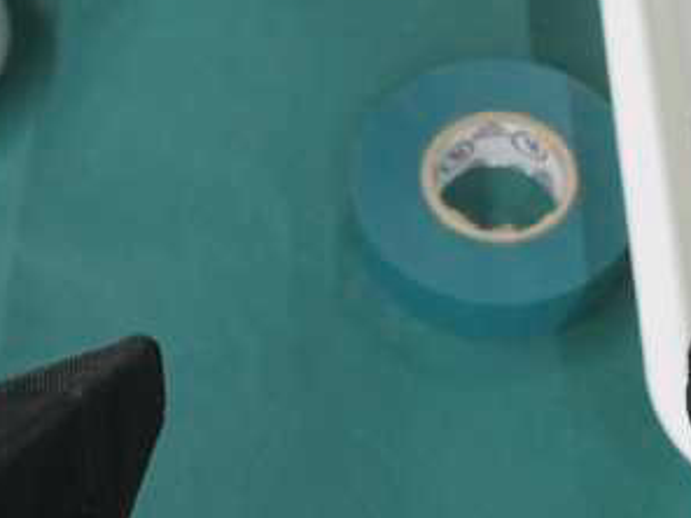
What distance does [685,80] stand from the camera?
0.384 meters

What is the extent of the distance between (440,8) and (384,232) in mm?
83

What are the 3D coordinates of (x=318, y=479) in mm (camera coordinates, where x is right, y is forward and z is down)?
(-6, 334, 49)

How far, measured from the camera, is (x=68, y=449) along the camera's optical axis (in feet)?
0.420

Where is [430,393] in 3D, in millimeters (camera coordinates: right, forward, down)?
(19, 344, 31)

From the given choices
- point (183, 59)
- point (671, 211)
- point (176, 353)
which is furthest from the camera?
point (183, 59)

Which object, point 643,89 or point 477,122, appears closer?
point 643,89

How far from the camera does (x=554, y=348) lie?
1.145 ft

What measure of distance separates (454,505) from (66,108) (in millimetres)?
145

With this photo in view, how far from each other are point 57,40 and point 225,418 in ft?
0.394

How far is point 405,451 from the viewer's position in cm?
33.7

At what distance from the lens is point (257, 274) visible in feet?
1.190

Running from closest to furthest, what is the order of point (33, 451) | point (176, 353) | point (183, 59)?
point (33, 451)
point (176, 353)
point (183, 59)

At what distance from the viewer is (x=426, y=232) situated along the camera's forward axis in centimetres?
34.9

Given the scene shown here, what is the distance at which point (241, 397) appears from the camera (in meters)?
0.345

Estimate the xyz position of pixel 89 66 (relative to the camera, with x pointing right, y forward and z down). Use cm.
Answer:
(-6.6, 39.7, -4.9)

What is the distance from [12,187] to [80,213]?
0.019 m

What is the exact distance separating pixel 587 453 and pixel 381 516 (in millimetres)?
48

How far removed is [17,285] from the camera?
0.363 meters

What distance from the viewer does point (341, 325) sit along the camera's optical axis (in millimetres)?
354

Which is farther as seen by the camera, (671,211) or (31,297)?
(31,297)

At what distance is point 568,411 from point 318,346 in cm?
6.0

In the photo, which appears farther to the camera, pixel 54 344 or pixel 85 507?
pixel 54 344
